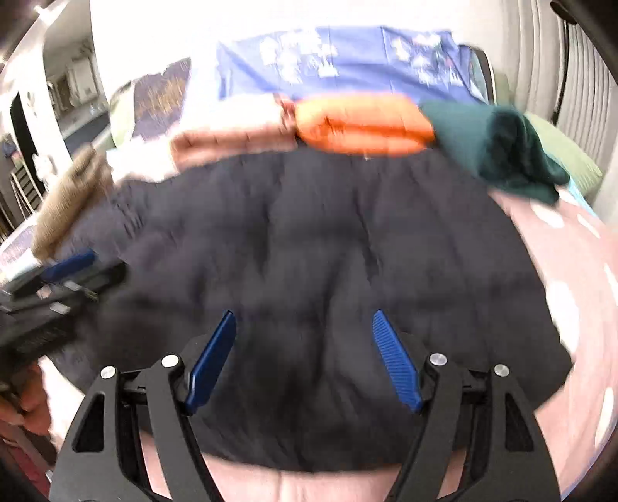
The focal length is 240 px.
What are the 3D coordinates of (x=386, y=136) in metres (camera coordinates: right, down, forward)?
(0.130, -0.186, 0.334)

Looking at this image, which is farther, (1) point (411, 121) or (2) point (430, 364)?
(1) point (411, 121)

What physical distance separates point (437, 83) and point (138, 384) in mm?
1219

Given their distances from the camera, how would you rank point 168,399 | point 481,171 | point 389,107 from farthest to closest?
point 389,107 > point 481,171 > point 168,399

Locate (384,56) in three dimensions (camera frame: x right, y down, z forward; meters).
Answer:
(0.348, -0.853, 0.730)

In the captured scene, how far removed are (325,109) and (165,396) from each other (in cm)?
39.6

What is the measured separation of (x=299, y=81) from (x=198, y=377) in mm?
1098

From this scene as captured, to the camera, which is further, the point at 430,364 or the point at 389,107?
the point at 389,107

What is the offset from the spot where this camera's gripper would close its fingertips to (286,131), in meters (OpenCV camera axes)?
(-0.029, -0.222, 0.201)

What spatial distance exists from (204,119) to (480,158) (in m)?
0.439

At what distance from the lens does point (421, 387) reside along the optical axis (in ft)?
0.204

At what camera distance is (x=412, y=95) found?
0.785 m

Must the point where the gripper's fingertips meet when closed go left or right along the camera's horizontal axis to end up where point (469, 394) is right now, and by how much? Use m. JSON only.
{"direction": "right", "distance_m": 0.053}

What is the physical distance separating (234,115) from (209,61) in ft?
3.065

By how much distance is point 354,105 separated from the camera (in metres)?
0.328

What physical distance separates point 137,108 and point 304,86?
1.004m

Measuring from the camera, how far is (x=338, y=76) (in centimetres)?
80.7

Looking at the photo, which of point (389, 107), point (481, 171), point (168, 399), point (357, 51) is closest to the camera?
point (168, 399)

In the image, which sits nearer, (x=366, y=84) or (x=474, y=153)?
(x=474, y=153)

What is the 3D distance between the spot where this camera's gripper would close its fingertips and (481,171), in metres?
0.326

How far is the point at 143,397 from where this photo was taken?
6.1 cm

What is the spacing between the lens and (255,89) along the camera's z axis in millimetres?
873

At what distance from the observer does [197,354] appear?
8.4 centimetres

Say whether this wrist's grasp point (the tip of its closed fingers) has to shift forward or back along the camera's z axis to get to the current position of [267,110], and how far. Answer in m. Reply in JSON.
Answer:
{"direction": "forward", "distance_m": 0.220}

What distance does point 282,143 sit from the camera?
1.128ft

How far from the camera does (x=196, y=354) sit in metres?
0.084

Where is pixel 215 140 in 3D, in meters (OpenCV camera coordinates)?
(-0.141, -0.179, 0.331)
